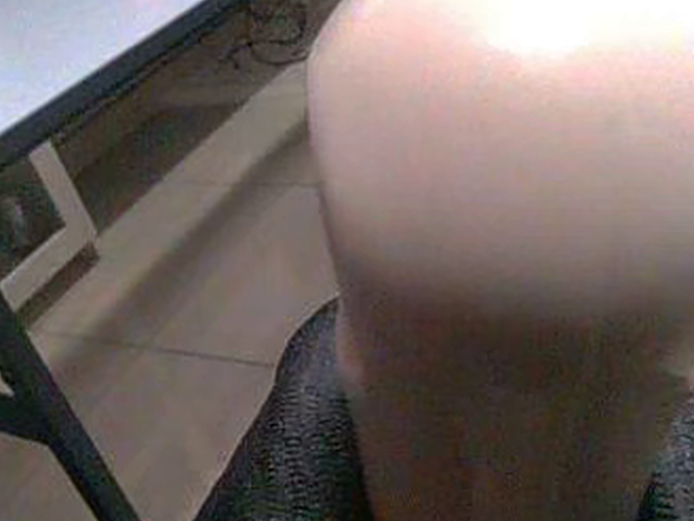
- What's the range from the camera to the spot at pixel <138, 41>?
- Around 61.3 cm
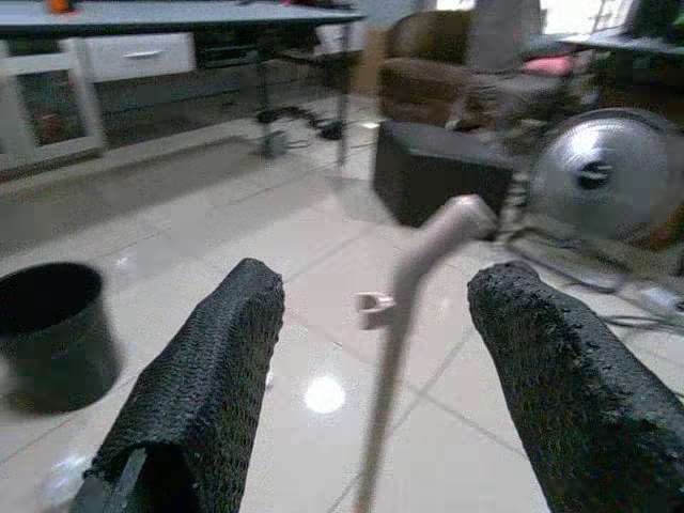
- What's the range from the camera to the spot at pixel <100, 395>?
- Around 94.2 cm
